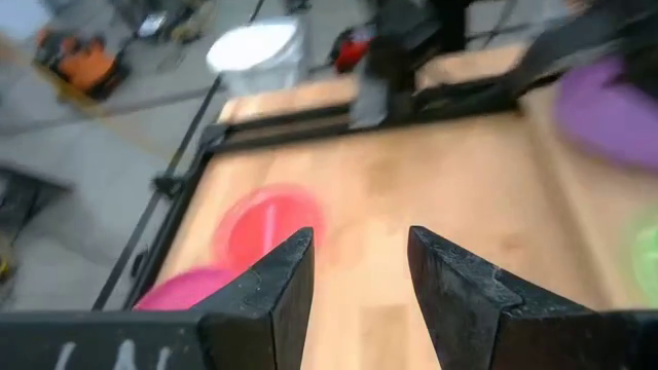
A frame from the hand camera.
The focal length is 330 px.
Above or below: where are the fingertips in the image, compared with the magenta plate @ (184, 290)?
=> In the image, the fingertips are above the magenta plate @ (184, 290).
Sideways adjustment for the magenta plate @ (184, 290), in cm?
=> I'd say 20.1cm to the left.
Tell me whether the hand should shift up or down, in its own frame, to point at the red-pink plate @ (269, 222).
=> Shift down.
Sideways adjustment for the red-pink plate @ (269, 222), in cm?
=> I'd say 10.0cm to the left.
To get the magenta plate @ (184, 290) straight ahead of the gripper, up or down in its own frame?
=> Move down.
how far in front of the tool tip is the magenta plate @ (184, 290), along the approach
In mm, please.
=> Looks like 259mm.
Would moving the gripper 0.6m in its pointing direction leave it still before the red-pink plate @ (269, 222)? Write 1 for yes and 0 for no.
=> 0
